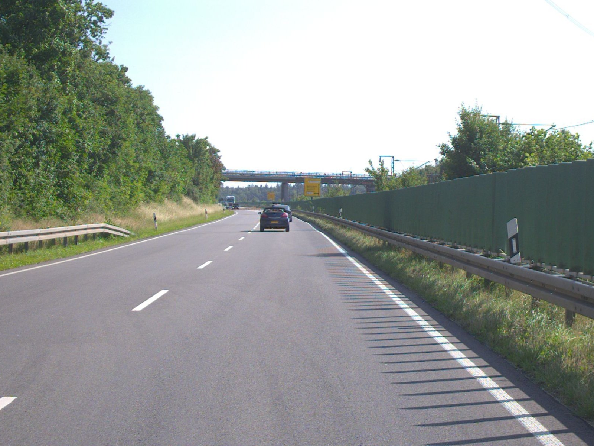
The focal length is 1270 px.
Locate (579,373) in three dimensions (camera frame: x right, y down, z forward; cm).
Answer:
(239, 126, 1074)

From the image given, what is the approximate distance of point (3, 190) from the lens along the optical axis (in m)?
43.5

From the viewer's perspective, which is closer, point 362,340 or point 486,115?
point 362,340

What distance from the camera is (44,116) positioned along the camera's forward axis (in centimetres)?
4719

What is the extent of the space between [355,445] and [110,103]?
204 ft

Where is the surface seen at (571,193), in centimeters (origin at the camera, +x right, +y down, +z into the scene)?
(311, -33, 1438)

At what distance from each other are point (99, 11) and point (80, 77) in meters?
3.29

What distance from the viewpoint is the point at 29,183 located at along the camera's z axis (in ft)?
163

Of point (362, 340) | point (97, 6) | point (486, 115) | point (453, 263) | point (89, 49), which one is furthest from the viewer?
point (89, 49)

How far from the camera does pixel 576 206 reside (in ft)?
46.9

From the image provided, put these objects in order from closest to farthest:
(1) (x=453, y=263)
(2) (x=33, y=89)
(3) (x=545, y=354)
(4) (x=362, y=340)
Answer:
1. (3) (x=545, y=354)
2. (4) (x=362, y=340)
3. (1) (x=453, y=263)
4. (2) (x=33, y=89)

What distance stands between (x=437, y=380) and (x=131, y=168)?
225 ft

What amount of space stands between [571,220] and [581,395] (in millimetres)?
4817

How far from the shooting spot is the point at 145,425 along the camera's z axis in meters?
8.67

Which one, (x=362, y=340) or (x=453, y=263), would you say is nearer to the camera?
(x=362, y=340)

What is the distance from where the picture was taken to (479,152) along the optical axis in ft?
129

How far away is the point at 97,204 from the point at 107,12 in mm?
9021

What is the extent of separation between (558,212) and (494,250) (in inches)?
209

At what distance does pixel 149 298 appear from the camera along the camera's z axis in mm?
19720

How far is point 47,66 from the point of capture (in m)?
52.3

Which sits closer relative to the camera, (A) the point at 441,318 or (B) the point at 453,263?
(A) the point at 441,318

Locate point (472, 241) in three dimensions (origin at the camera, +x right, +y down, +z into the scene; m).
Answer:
(3.12, 0.32, 22.57)

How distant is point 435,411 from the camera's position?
9236 mm
